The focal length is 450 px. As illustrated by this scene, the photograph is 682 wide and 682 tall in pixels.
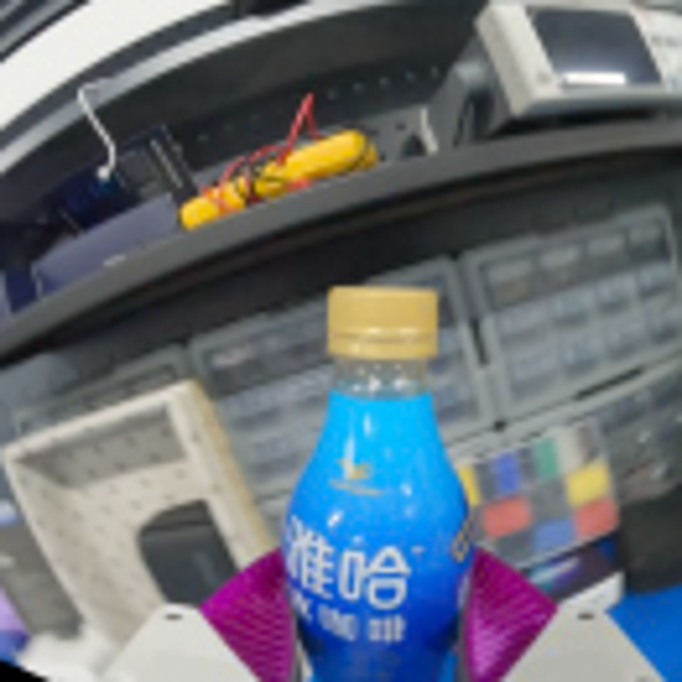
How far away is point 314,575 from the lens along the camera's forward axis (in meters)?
0.10

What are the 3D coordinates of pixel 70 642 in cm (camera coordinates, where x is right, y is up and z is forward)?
(-36.4, -38.3, 40.5)

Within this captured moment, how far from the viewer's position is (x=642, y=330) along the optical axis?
1.464ft

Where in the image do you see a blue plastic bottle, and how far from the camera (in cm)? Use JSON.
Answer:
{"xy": [372, 564], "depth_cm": 9.3}

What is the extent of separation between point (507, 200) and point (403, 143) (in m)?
0.17

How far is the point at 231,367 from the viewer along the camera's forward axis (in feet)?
1.49

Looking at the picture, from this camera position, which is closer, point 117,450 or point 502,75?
point 502,75

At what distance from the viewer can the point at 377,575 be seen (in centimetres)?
9.2

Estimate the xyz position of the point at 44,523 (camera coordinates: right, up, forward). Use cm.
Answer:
(-34.0, -19.8, 39.8)

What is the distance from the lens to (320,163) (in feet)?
1.14

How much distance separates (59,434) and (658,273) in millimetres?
670

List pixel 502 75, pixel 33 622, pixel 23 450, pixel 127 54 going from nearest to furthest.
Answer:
pixel 502 75 < pixel 23 450 < pixel 33 622 < pixel 127 54

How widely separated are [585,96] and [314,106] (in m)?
0.42

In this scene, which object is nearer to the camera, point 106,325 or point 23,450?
point 23,450

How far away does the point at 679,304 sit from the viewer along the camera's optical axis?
0.44 metres

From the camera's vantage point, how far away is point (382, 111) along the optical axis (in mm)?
573

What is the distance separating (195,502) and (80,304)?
239 millimetres

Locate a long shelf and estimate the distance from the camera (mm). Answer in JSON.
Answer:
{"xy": [361, 200], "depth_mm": 299}

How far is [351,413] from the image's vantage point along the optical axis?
0.10m

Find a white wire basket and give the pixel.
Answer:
[132,471]
